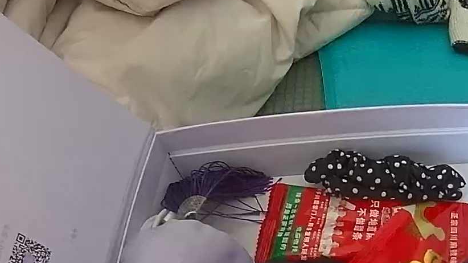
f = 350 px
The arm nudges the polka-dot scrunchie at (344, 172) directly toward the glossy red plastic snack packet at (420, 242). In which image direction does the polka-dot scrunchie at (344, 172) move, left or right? Right
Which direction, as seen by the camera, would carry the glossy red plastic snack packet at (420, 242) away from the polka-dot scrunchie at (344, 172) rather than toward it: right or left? Right
